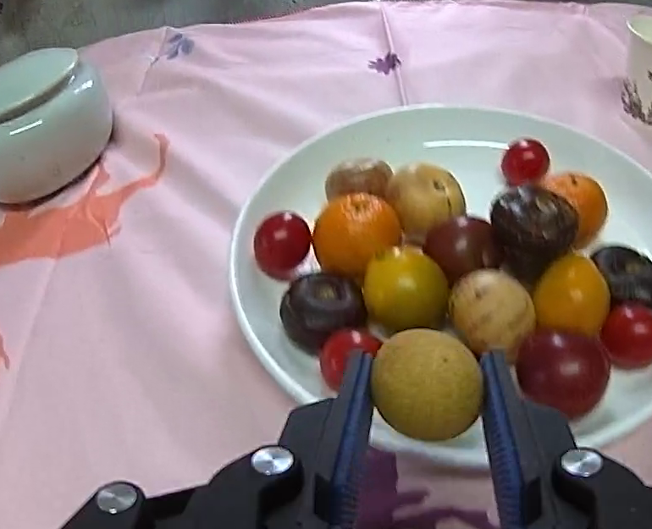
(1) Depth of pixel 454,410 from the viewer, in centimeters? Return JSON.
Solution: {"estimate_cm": 11.3}
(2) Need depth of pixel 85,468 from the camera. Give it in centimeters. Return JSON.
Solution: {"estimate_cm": 21.6}
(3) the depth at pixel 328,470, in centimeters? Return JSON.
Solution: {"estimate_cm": 8.2}
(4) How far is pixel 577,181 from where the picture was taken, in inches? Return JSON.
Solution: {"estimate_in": 10.3}
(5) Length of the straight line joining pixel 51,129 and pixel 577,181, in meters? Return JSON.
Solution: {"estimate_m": 0.356}
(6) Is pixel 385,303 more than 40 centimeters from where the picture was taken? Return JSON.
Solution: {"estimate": false}
